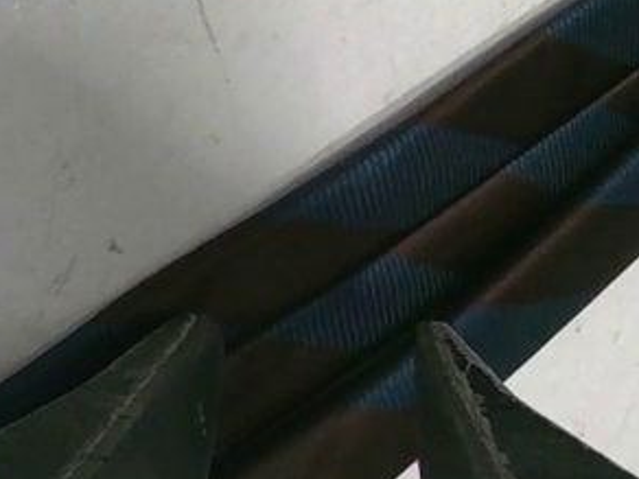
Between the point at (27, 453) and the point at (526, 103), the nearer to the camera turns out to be the point at (27, 453).
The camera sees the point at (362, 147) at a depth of 16 centimetres.
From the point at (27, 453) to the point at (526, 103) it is 12 centimetres.
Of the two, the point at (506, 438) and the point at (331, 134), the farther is the point at (331, 134).
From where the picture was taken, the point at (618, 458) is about 26 centimetres away.
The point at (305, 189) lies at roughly 15 centimetres from the camera.
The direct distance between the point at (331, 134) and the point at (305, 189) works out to 1 centimetre.
